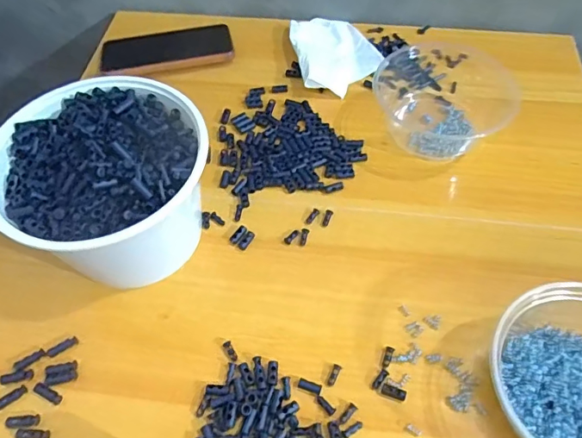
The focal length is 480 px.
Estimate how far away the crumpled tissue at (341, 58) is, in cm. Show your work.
Opposite edges: (296, 56), (384, 57)
Real size ≈ 10.6 cm
Apparent size = sqrt((384 - 296)^2 + (57 - 56)^2) = 88 px
Distance = focal length * real size / apparent size = 480 * 10.6 / 88 = 57.8 cm
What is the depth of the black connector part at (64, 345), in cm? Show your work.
Opposite edges: (46, 356), (77, 338)
Real size ≈ 2.9 cm
Apparent size = sqrt((77 - 46)^2 + (356 - 338)^2) = 36 px
Distance = focal length * real size / apparent size = 480 * 2.9 / 36 = 38.7 cm
